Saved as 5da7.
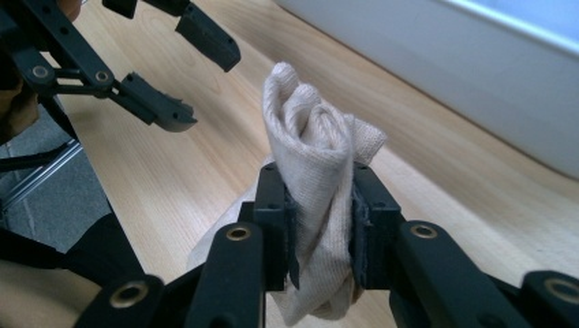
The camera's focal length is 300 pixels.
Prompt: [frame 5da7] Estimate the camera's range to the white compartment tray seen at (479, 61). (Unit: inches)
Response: 5.3 inches

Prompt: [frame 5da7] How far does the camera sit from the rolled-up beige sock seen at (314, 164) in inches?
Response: 3.1 inches

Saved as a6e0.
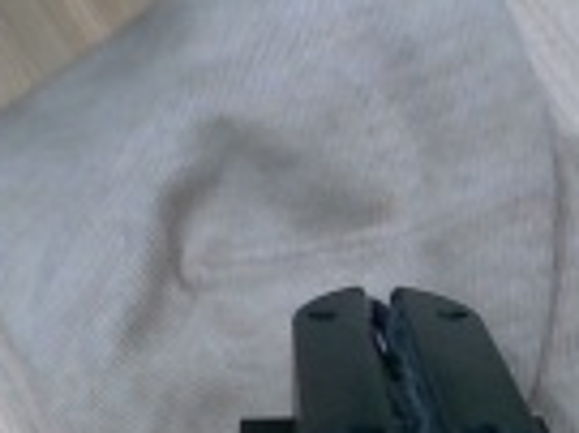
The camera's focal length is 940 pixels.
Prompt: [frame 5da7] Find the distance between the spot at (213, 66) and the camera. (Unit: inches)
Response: 10.4 inches

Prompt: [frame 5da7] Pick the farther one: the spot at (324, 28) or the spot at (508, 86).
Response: the spot at (324, 28)

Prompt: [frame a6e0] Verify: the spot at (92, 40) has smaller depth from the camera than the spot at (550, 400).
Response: no

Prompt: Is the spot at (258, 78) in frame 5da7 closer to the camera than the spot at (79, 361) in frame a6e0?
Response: no

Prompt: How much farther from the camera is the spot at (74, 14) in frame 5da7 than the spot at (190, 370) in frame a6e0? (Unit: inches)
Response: 1.9 inches

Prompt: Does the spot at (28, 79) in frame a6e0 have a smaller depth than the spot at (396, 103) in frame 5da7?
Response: yes

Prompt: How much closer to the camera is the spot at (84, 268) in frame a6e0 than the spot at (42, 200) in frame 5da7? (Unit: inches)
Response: 41.7 inches

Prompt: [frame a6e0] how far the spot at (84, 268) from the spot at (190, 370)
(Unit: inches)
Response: 1.0 inches

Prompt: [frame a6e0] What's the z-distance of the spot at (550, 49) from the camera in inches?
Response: 6.1 inches

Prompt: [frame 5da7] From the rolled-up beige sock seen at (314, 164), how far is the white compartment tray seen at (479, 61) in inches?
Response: 4.3 inches

